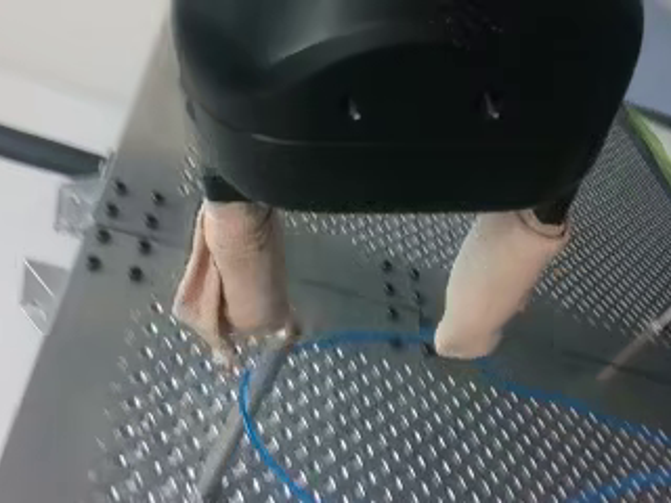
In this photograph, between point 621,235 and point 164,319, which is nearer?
point 164,319

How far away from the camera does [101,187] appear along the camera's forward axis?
1.708 ft

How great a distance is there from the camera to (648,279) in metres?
0.778

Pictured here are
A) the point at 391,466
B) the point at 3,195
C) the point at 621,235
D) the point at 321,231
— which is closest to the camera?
the point at 391,466

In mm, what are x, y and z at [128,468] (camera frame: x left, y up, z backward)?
(120, -126, -367)

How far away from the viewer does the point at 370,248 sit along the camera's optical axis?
1.990ft

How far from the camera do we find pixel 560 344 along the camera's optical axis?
24.25 inches

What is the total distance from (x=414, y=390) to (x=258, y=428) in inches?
5.38

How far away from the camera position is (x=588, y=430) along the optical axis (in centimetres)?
54.4

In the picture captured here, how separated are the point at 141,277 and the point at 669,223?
77.4 cm

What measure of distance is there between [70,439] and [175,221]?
8.27 inches

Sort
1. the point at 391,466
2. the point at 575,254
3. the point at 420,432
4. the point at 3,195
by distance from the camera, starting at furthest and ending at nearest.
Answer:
the point at 575,254 → the point at 3,195 → the point at 420,432 → the point at 391,466

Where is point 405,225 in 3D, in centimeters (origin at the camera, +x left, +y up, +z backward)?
(-7.2, 2.7, -65.7)

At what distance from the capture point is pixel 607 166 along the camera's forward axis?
38.65 inches

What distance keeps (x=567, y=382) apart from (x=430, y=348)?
140 millimetres

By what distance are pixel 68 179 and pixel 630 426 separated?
55.1 cm

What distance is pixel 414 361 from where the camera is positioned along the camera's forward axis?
52.0 centimetres

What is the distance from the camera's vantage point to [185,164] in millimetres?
585

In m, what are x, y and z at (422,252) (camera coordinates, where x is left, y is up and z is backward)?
(-0.087, -0.001, -0.634)

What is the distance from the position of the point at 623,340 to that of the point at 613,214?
26.3 centimetres

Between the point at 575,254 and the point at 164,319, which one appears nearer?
the point at 164,319

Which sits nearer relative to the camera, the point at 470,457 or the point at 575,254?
the point at 470,457

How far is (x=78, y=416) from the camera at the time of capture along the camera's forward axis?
37.8 centimetres
